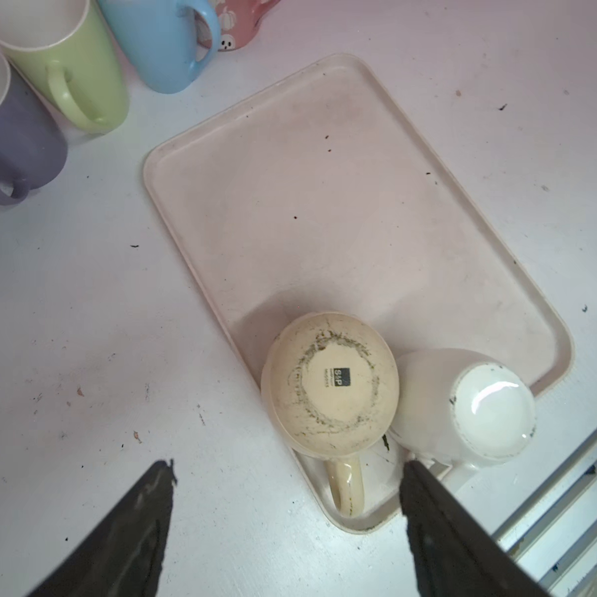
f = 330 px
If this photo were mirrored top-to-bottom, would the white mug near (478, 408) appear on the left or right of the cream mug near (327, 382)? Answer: right
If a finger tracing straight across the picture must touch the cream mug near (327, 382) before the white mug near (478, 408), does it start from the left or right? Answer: left
